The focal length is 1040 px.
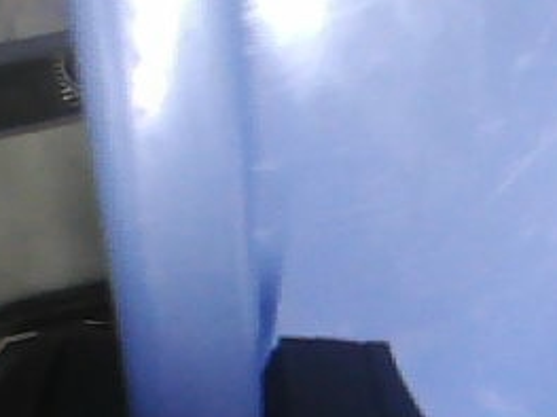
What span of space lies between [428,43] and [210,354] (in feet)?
0.22

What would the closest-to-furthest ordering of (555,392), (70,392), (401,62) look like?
(70,392), (401,62), (555,392)

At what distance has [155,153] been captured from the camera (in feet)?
0.29

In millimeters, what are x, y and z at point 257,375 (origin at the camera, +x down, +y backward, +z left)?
(16, -98, 2)

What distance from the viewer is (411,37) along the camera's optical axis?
143mm

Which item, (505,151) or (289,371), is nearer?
(289,371)

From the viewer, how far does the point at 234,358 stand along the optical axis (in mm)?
96

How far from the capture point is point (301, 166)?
0.15 metres

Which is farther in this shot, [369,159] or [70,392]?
[369,159]

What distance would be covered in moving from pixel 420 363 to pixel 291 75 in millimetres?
54

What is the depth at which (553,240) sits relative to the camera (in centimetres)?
16.8

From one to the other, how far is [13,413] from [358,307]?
0.07 metres

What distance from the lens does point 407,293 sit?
16.1 centimetres

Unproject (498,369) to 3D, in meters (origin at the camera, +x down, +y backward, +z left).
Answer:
(0.026, -0.176, -0.036)

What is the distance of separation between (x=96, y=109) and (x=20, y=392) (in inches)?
1.09

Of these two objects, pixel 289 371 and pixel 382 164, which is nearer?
pixel 289 371

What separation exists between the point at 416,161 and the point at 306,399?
0.207 feet

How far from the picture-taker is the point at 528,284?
6.74 inches

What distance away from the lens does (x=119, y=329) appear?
96 mm

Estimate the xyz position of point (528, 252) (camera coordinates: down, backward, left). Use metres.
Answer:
(0.007, -0.168, -0.039)

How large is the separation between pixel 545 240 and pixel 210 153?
9.1 cm

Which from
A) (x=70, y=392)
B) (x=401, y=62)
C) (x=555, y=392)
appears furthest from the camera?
(x=555, y=392)

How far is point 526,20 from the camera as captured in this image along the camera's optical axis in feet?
0.48
